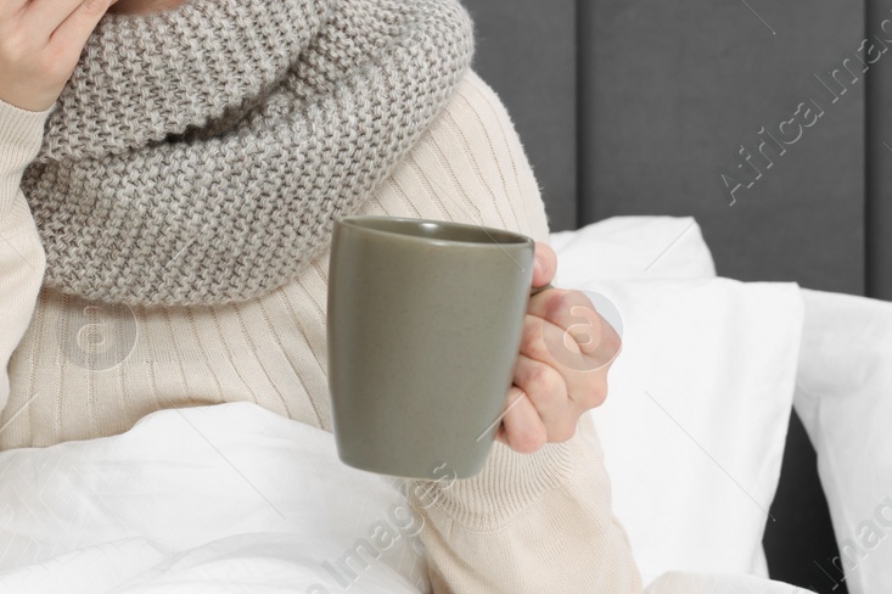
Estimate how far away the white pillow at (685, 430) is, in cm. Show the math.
Edge pixels: (696, 278), (696, 572)
Real span ≈ 24.4 cm
Apparent span = 572 - 278 = 294 px
Focal length ≈ 1460 px
Depth = focal length × real span / apparent span = 1460 × 24.4 / 294 = 121.2 cm
